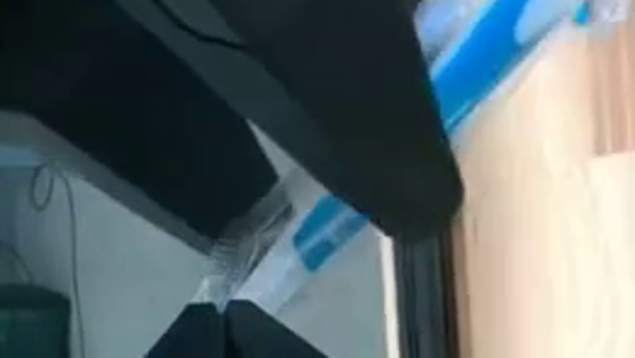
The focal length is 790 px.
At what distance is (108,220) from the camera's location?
2591 millimetres

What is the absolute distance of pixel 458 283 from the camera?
38.8cm

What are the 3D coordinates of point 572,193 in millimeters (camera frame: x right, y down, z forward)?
(102, 6, 349)

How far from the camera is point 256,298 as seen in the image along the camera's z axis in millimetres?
127

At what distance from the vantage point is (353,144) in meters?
0.097

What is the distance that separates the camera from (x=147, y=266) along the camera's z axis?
7.872ft

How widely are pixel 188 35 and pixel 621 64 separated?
11.02 inches

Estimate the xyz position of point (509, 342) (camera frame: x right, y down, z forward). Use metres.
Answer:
(0.082, 0.072, 0.367)

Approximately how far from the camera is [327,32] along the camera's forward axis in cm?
9.5

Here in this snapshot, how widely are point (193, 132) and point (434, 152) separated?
0.050m

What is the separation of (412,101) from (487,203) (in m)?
0.284

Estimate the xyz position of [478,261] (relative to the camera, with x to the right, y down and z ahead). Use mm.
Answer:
(71, 38, 381)

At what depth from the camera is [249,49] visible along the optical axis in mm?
89

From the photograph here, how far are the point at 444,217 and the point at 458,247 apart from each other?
0.946 ft

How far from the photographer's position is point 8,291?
2671 mm

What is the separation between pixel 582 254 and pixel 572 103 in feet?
0.203

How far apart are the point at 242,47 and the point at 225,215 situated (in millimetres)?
52

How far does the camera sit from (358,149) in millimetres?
98
